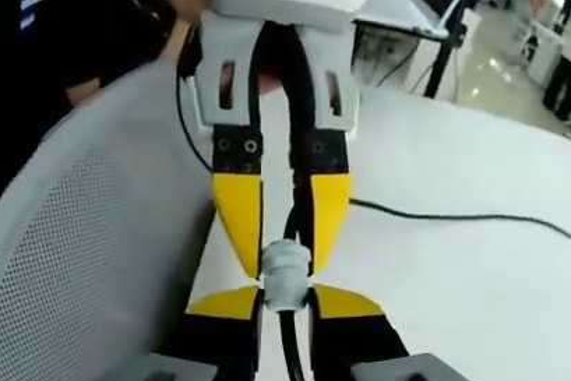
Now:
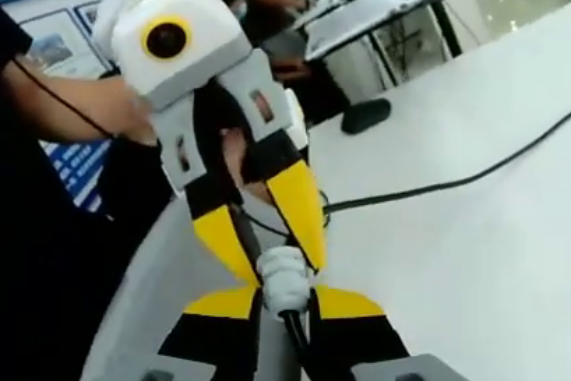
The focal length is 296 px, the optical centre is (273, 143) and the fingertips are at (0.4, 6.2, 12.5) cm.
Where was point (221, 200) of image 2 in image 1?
[250, 163]
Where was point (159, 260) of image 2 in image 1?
[77, 150]
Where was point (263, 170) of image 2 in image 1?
[309, 161]
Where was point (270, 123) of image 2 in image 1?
[336, 117]
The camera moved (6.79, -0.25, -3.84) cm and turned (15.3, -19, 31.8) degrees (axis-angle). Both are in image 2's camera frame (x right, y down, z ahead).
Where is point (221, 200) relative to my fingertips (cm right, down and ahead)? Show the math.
Match in image 1: (250, 163)
Lens distortion: small
Without the rotation = (250, 163) rotated by (-15.3, 19, -31.8) degrees = (386, 226)
Parallax in x = 386 − 221 = 165 px
Pixels from centre = 386 − 273 = 113 px
Depth = (focal length × move right − pixels from centre × move ahead) ÷ parallax = (296 × 6.79 − 113 × (-3.84)) ÷ 165 = (2009.84 − (-433.92)) ÷ 165 = 2443.76 ÷ 165 = 14.8 cm
Right of the camera = (x − centre x) × depth ÷ focal length = (221 − 273) × 14.8 ÷ 296 = -2.6 cm
Down from the camera = (y − centre y) × depth ÷ focal length = (200 − 143) × 14.8 ÷ 296 = 2.9 cm
From the fingertips = (right, down, depth) − fingertips = (-2.6, 2.9, 14.8) − (0.4, 6.2, 12.5) = (-3.0, -3.3, 2.3) cm
Between the fingers? no
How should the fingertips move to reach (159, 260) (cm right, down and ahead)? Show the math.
Match in image 1: (77, 150)
Lens distortion: too large to triangulate
Estimated depth ≈ 27.9 cm
Right of the camera ≈ -12.0 cm
Down from the camera ≈ 12.3 cm
From the fingertips = (right, down, depth) − fingertips = (-12.0, 12.3, 27.9) − (0.4, 6.2, 12.5) = (-12.4, 6.1, 15.4) cm
Between the fingers? no
